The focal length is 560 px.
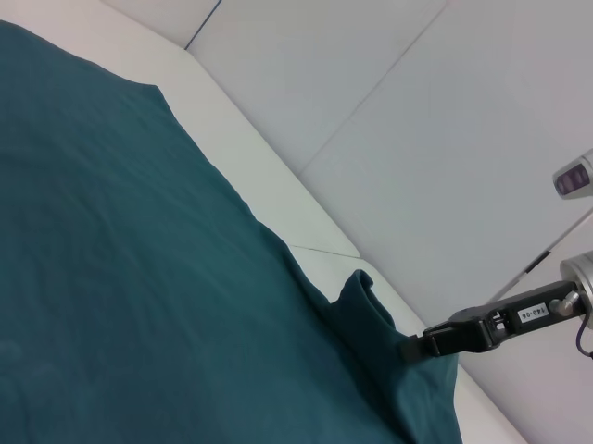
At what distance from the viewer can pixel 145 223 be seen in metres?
0.483

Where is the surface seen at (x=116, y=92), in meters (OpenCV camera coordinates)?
(-0.202, -0.156, 0.662)

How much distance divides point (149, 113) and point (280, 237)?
0.727 feet

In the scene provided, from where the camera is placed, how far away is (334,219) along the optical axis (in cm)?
93.2

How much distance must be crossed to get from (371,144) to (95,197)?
21.07 inches

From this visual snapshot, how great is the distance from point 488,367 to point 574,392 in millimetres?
108

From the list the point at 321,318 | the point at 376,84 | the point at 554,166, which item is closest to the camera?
the point at 321,318

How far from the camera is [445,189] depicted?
83.0cm

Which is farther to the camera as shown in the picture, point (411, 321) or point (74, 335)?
point (411, 321)

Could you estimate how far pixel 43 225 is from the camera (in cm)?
38.5

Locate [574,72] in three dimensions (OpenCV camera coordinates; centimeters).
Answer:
(36.7, -19.8, 73.6)

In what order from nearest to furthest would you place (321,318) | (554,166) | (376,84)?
(321,318)
(554,166)
(376,84)

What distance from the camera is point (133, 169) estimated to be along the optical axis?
1.791 feet

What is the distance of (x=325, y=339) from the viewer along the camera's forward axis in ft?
1.782

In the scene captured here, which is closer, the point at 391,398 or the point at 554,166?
the point at 391,398

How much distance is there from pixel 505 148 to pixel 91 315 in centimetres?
62.4

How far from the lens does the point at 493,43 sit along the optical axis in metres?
0.793

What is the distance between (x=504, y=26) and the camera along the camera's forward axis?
2.575 feet

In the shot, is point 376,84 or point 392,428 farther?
point 376,84

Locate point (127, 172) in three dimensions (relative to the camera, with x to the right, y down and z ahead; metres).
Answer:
(-0.152, -0.050, 0.531)

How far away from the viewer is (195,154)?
2.252ft

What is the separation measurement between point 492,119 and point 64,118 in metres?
0.561

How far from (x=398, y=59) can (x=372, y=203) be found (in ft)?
0.735
